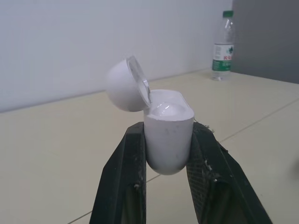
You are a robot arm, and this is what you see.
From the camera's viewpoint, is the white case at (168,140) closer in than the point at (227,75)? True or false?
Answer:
true
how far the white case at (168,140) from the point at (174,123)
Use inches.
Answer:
0.3 in
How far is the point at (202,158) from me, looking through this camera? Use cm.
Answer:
6.5 cm
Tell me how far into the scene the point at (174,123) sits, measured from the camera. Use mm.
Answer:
70 mm
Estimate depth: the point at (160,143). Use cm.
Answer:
7.4 cm
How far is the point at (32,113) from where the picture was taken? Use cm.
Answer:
45.1 cm
